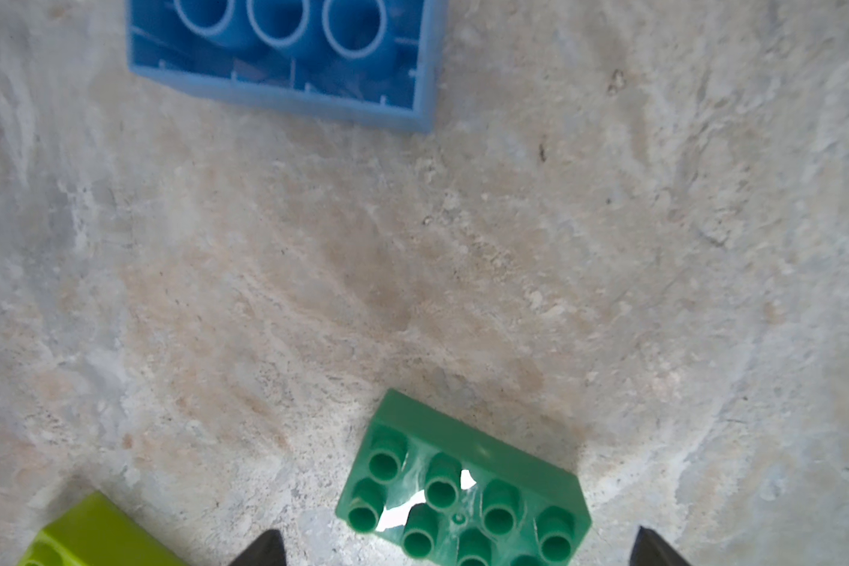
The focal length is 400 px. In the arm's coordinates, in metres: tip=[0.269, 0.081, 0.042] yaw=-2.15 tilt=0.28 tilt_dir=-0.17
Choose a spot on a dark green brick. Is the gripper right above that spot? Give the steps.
Dark green brick: at (462, 508)
Spot straight below the gripper: (461, 508)
Offset right in the image ≈ 0.000 m
Offset up in the image ≈ 0.000 m
Image right, in the arm's axes = (cos(yaw), sin(yaw)) = (cos(-2.15), sin(-2.15)) = (-0.547, -0.837)
Image up, in the arm's axes = (-sin(yaw), cos(yaw)) = (0.837, -0.547)
Move = offset right × image right + offset up × image up = 0.000 × (-0.547, -0.837) + 0.000 × (0.837, -0.547) = (0.000, 0.000) m
Goal = tip + move = (0.269, 0.081) + (0.000, 0.000) = (0.269, 0.081) m
Length of the move = √(0.000² + 0.000²) = 0.000 m
Lined up (within 0.02 m)? 0.000 < 0.02, so yes
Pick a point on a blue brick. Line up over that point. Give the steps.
Blue brick: at (280, 29)
Spot straight below the gripper: (461, 508)
Offset right in the image ≈ -0.040 m
Offset up in the image ≈ 0.109 m
Image right, in the arm's axes = (cos(yaw), sin(yaw)) = (cos(-2.15), sin(-2.15)) = (-0.547, -0.837)
Image up, in the arm's axes = (-sin(yaw), cos(yaw)) = (0.837, -0.547)
Move = offset right × image right + offset up × image up = -0.040 × (-0.547, -0.837) + 0.109 × (0.837, -0.547) = (0.113, -0.026) m
Goal = tip + move = (0.269, 0.081) + (0.113, -0.026) = (0.382, 0.055) m
Length of the move = √(0.113² + (-0.026)²) = 0.116 m
Lined up before the move (within 0.02 m)? 0.116 ≥ 0.02, so no
